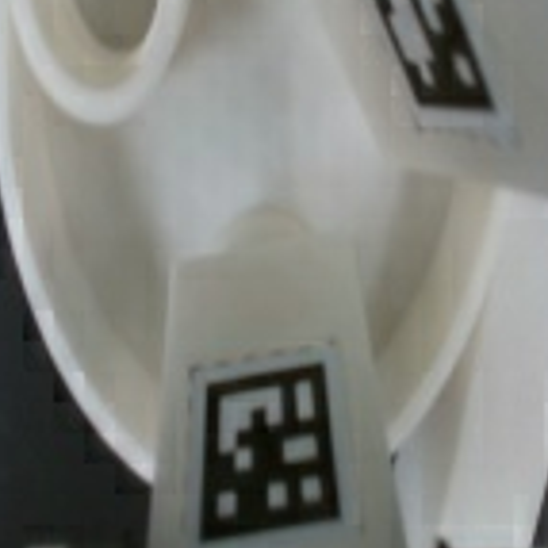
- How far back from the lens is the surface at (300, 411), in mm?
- 80 millimetres
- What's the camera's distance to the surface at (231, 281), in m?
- 0.112 metres
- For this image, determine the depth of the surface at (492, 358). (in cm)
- 12.7 centimetres
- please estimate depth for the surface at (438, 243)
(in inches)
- 5.4 inches
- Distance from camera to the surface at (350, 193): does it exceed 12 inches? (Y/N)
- N
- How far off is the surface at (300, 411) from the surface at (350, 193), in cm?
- 6.6 centimetres
